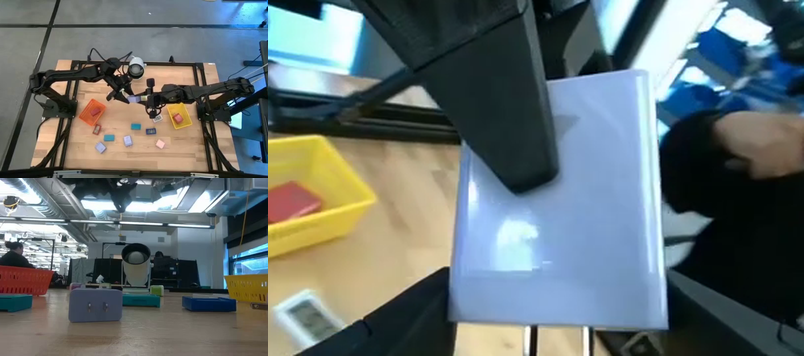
What is the vertical displacement of the lavender charger seen at (558, 197) from the gripper axis in the gripper's frame? A rough figure will do.
Answer:
up 3 cm
